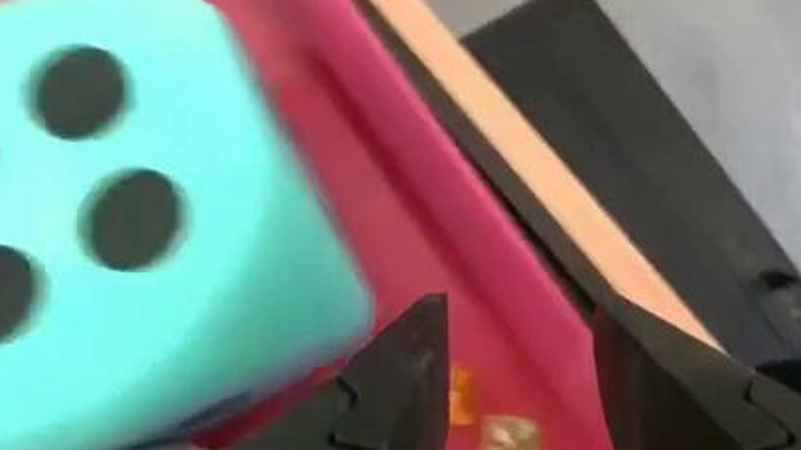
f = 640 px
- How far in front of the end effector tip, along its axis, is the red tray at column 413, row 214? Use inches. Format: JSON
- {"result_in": 3.1}
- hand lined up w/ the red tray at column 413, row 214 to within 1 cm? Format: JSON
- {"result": false}
